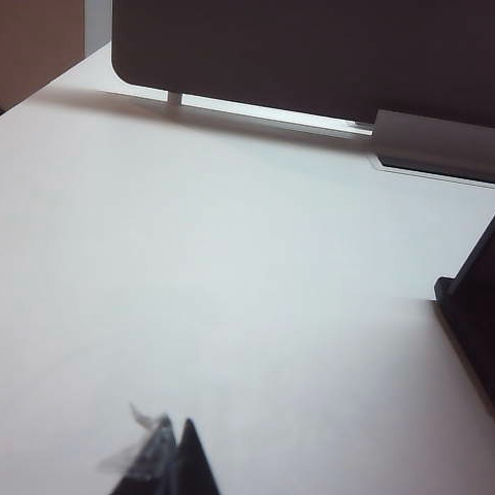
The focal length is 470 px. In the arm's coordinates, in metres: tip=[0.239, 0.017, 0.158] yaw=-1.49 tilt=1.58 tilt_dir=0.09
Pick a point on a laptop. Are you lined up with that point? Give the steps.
Laptop: at (490, 303)
Spot straight below the gripper: below the image
Gap right in the image: about 0.228 m
Gap up in the image: about 0.235 m
Image right, in the arm's axes = (cos(yaw), sin(yaw)) = (cos(-1.49), sin(-1.49)) = (0.081, -0.997)
Image up, in the arm's axes = (-sin(yaw), cos(yaw)) = (0.997, 0.081)
Move = gap right * image right + gap up * image up = 0.228 * (0.081, -0.997) + 0.235 * (0.997, 0.081) = (0.253, -0.208) m
Target = tip + move = (0.239, 0.017) + (0.253, -0.208) = (0.492, -0.191) m
Distance to move = sqrt(0.253^2 + (-0.208)^2) = 0.328 m
Lined up (within 0.02 m)? 0.328 >= 0.02, so no
